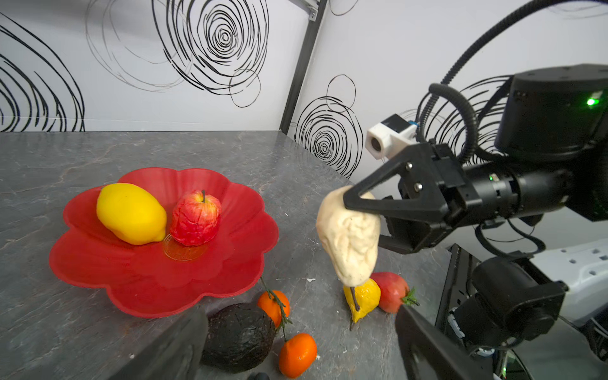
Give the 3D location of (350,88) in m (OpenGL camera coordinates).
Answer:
(0.165, 0.335, -0.728)

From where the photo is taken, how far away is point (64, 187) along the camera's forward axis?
0.326 meters

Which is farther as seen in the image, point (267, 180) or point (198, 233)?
point (267, 180)

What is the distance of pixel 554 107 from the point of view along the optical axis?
15.8 centimetres

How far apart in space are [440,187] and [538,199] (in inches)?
3.98

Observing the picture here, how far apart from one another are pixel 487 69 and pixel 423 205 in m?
0.563

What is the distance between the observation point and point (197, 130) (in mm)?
661

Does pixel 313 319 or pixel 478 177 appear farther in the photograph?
pixel 313 319

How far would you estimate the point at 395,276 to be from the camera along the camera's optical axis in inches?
13.84

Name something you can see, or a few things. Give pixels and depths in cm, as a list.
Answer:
- avocado [238, 337]: 20.1 cm
- cream fruit [348, 243]: 19.4 cm

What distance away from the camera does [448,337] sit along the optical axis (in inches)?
13.37

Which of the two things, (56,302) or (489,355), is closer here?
(56,302)

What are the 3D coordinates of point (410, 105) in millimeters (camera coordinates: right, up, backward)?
(318, 242, -623)

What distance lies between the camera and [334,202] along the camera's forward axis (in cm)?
20.6

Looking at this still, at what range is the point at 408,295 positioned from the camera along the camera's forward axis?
33.0cm

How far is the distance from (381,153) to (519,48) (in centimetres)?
50.0

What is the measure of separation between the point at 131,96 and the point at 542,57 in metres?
0.928

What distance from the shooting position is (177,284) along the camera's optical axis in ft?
0.885
